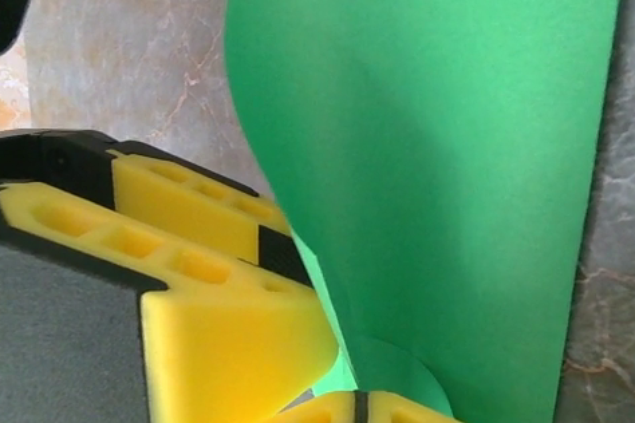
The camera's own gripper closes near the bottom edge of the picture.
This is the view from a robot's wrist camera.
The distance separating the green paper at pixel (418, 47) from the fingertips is 2.7 inches.
